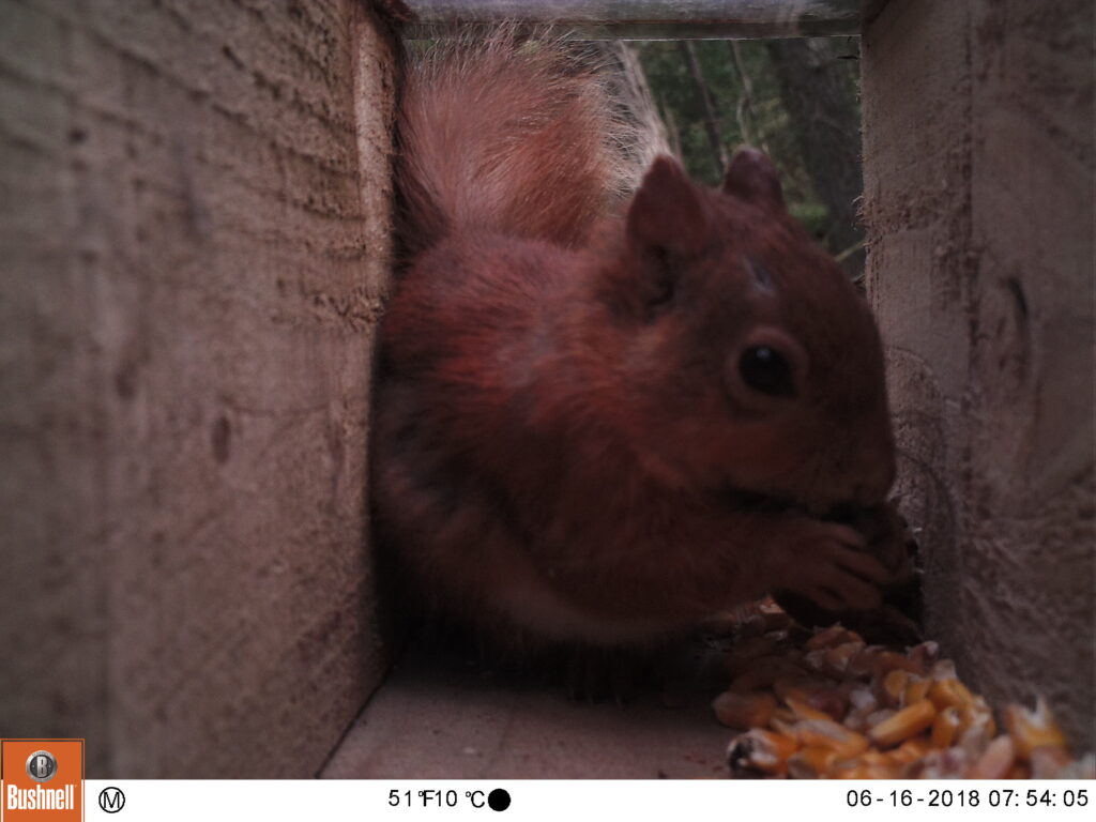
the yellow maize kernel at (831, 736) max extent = 14 millimetres
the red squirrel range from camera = 311 millimetres
